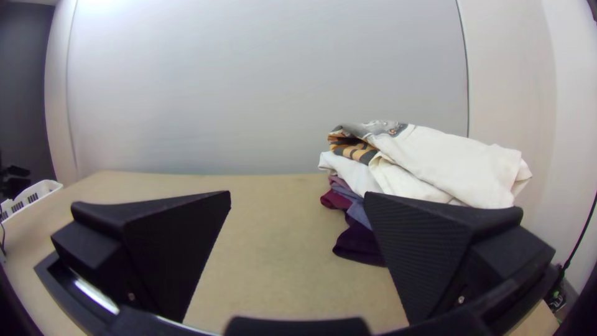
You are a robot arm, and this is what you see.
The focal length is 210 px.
Question: Estimate the camera's range to the point at (164, 116).
(1) 60.9 centimetres
(2) 29.6 centimetres
(3) 14.4 centimetres
Answer: (1)

Question: Work out how much farther the point at (124, 145) lies from the camera than the point at (256, 196) does.
(1) 18.6 centimetres
(2) 9.5 centimetres
(3) 4.8 centimetres
Answer: (1)

Question: What depth does the camera see the point at (404, 226) at?
(1) 6.8 centimetres
(2) 4.6 centimetres
(3) 10.1 centimetres
Answer: (1)

